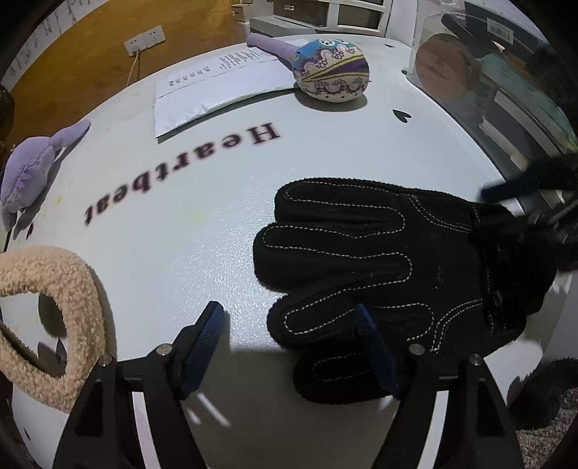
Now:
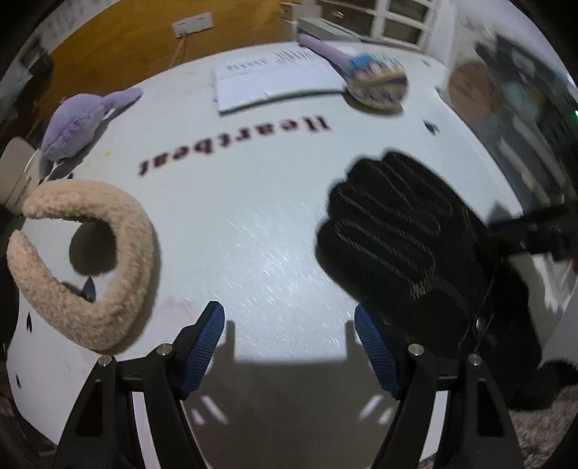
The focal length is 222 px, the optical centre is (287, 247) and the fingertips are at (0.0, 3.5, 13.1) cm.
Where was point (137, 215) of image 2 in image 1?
[77, 282]
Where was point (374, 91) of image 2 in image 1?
[329, 82]
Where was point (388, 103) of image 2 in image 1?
[347, 94]
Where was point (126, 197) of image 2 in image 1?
[64, 263]
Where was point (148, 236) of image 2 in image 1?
[92, 302]
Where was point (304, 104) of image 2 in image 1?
[248, 111]
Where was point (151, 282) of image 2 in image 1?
[106, 348]
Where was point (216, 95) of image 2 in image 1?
[154, 118]
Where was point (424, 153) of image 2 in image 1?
[393, 146]
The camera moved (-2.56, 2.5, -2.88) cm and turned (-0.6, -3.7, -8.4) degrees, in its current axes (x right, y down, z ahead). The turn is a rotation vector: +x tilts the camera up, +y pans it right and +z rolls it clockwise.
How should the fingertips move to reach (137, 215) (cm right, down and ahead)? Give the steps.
Match in image 1: (77, 282)
Lens distortion: too large to triangulate
Estimated depth: about 14.1 cm
Right of the camera: about -11.5 cm
Down from the camera: about -2.5 cm
Offset = (right, down, depth) - fingertips = (-11.5, -2.5, 14.1) - (0.0, 3.5, 13.1) = (-11.5, -6.0, 1.0) cm
Is that point where the fingertips would close? no
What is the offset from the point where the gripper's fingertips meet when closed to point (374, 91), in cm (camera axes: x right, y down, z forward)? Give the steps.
Match in image 1: (329, 82)
Lens distortion: too large to triangulate
Estimated depth: about 18.6 cm
Right of the camera: about 9.7 cm
Down from the camera: about -17.3 cm
Offset = (right, down, depth) - fingertips = (9.7, -17.3, 18.6) - (0.0, 3.5, 13.1) = (9.7, -20.8, 5.5) cm
Is that point where the fingertips would close? no
